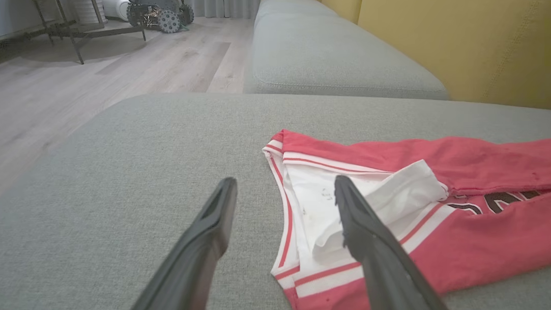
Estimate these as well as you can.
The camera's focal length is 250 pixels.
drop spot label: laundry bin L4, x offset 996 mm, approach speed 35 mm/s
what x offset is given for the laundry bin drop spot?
996 mm

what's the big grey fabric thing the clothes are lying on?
a sofa

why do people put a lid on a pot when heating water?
It traps heat so the water boils faster.

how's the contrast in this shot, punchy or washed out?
a bit washed out

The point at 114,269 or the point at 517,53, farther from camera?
point at 517,53

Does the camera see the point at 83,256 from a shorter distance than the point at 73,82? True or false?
true

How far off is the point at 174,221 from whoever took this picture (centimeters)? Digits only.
22.5

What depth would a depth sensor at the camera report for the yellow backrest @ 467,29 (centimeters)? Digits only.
65.3

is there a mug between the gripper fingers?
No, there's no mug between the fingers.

